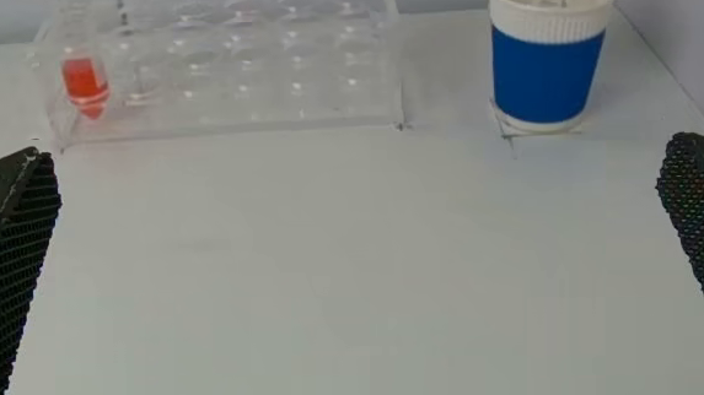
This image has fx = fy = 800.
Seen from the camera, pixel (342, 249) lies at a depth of 441 millimetres.
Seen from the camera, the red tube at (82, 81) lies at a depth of 514 millimetres.
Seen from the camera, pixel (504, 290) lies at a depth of 414 millimetres.
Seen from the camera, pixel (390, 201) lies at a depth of 474 millimetres.
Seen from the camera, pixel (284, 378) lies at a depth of 371 millimetres.
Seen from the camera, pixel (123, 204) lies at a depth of 480 millimetres.
